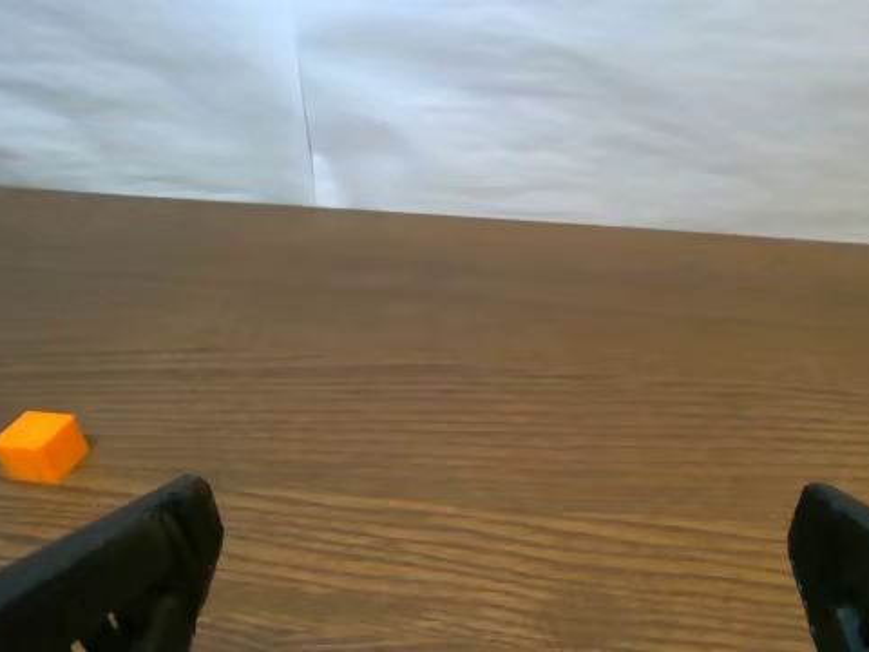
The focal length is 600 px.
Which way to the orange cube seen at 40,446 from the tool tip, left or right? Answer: left
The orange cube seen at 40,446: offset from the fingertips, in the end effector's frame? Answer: left 24.2 cm, down 12.3 cm and forward 16.2 cm
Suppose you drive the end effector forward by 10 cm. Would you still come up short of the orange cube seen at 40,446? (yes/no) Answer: yes
